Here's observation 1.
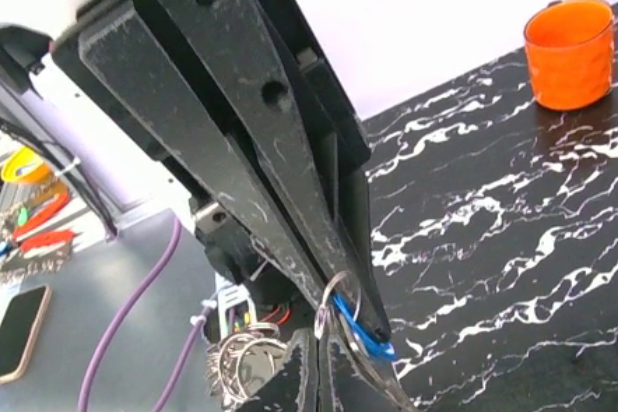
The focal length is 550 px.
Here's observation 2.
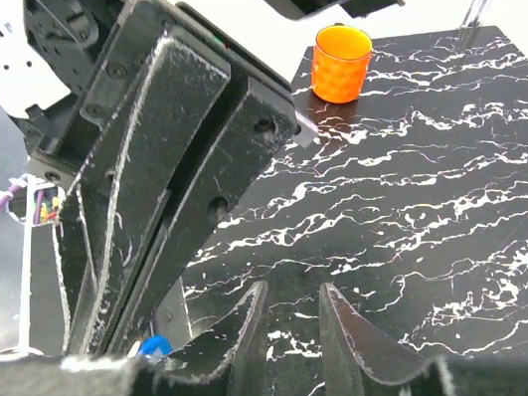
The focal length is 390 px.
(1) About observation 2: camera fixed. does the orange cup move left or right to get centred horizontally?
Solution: left
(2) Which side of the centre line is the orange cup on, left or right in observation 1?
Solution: right
